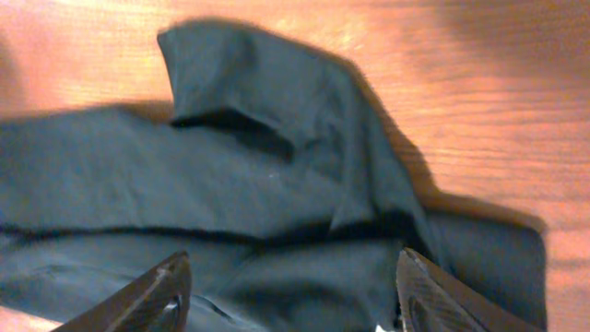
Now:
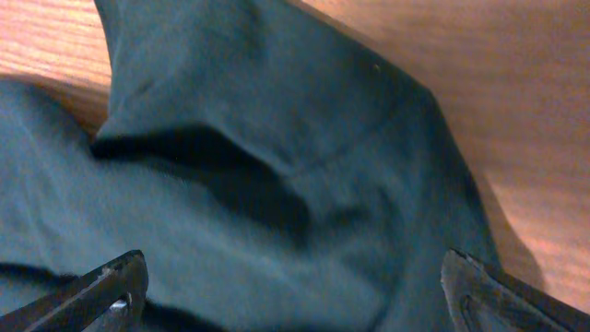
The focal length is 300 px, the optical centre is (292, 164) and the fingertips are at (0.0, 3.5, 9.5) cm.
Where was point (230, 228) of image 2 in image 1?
[249, 158]
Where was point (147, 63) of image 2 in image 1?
[194, 77]
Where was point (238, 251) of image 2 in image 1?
[255, 173]
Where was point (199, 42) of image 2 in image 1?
[222, 62]
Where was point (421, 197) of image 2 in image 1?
[352, 126]
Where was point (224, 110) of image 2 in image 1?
[239, 97]
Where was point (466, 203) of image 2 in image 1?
[377, 126]
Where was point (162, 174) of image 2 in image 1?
[210, 133]
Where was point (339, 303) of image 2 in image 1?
[316, 199]
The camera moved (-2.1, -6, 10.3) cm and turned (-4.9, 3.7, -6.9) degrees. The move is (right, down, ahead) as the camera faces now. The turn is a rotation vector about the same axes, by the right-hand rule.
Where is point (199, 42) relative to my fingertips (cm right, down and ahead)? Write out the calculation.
Match in image 1: (222, 62)
Lens distortion: small, but the shift is too small to rely on once the turn is undone
Estimated depth ≈ 15.2 cm
Right of the camera = (x − centre x) × depth / focal length = (199 − 292) × 15.2 / 300 = -4.7 cm
Down from the camera = (y − centre y) × depth / focal length = (42 − 164) × 15.2 / 300 = -6.2 cm
From the fingertips = (right, down, depth) − fingertips = (-4.7, -6.2, 15.2) − (0.0, 3.5, 9.5) = (-4.7, -9.7, 5.7) cm
Would the fingertips close on that exact spot? no
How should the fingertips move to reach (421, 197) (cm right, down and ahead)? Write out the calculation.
Match in image 1: (352, 126)
Lens distortion: small
With the camera's turn undone = (352, 126) rotated by (4.9, -3.7, 6.9) degrees = (338, 107)
Disparity in y = 107 − 197 = -90 px
Pixels from centre = 107 − 164 = -57 px
Depth = (focal length × move down − pixels from centre × move ahead) / disparity = (300 × (-6) − (-57) × 10.3) / (-90) = (-1800 − (-587.1)) / (-90) = -1212.9 / (-90) = 13.5 cm
Right of the camera = (x − centre x) × depth / focal length = (421 − 292) × 13.5 / 300 = 5.8 cm
Down from the camera = (y − centre y) × depth / focal length = (197 − 164) × 13.5 / 300 = 1.5 cm
From the fingertips = (right, down, depth) − fingertips = (5.8, 1.5, 13.5) − (0.0, 3.5, 9.5) = (5.8, -2.0, 4.0) cm
Would the fingertips close on that exact spot? no
